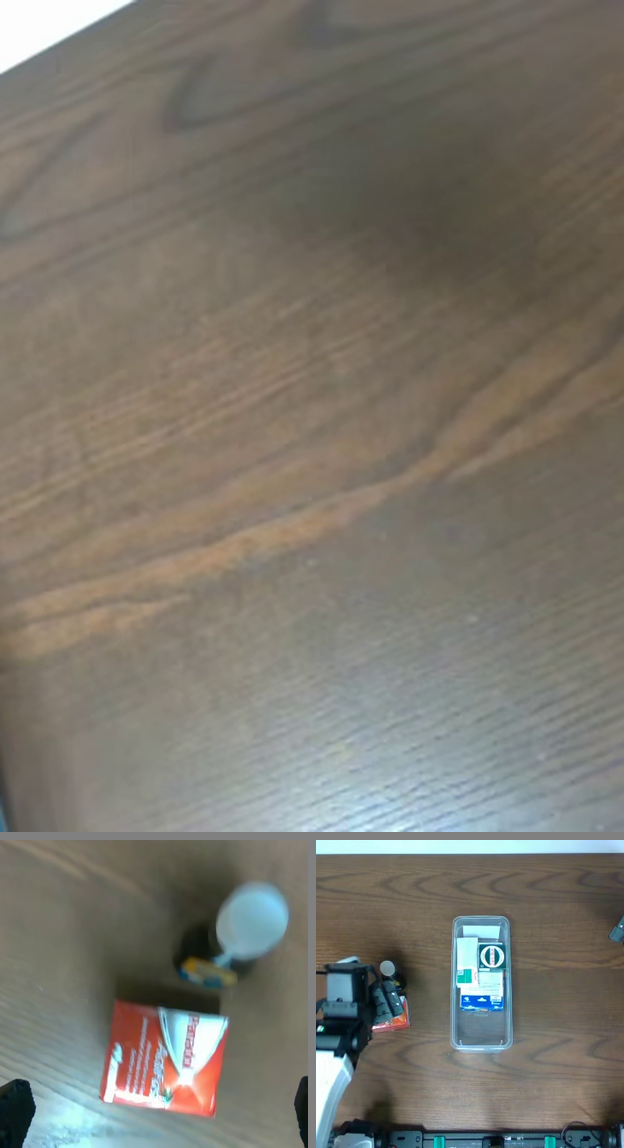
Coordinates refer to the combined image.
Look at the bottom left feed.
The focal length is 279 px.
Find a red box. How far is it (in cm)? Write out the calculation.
Location: (167, 1057)
Edges: (106, 1049), (220, 1067)
Apparent span = √((220 - 106)² + (1067 - 1049)²) = 115 px
True span ≈ 8.2 cm
Distance from the camera = focal length × true span / apparent span = 279 × 8.2 / 115 = 19.9 cm
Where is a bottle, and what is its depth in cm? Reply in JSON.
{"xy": [249, 921], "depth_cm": 13.0}
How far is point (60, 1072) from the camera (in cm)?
22.0
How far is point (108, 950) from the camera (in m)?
0.23
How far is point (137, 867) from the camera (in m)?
0.24
